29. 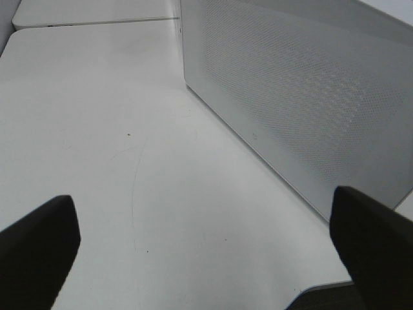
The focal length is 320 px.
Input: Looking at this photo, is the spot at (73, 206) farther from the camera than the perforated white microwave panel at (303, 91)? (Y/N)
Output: N.
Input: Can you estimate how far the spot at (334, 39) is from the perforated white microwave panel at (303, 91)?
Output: 2.5 inches.
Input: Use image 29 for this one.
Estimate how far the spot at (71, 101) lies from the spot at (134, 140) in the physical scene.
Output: 5.7 inches.
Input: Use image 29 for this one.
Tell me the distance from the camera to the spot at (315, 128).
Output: 12.7 inches.
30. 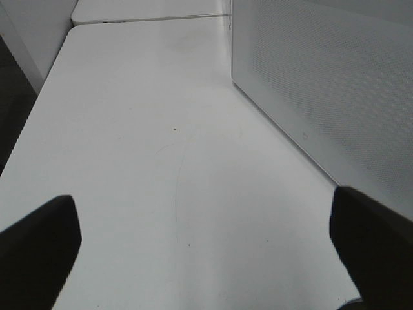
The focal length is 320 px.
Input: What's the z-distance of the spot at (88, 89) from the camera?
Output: 22.5 inches.
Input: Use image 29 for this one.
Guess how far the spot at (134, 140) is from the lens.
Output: 18.5 inches.
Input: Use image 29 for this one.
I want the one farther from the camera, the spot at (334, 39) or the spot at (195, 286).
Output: The spot at (195, 286).
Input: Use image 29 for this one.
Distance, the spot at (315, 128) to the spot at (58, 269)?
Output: 10.8 inches.
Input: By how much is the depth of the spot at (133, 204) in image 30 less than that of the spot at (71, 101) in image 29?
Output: 4.5 inches.
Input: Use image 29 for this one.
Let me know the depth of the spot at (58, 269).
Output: 4.2 inches.
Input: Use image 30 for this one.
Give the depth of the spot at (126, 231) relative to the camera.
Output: 15.3 inches.
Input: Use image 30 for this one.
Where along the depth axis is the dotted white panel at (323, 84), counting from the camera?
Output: 13.8 inches.
